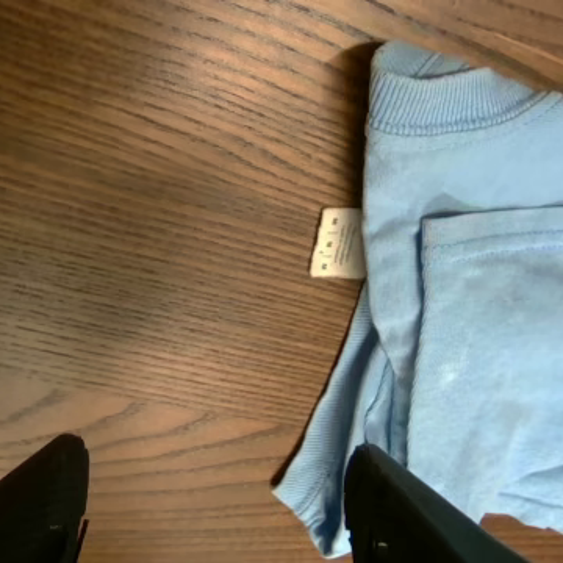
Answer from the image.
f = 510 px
Under 400 mm from my fingertips to the cloth at [526, 374]? Yes or no?
yes
Along the direction of approach, how far does the small white label at [338, 252] lie ahead of the tips?
101 mm
Tell me the sideways distance I'd have to cover to line up with the small white label at [338, 252].
44 mm to the right
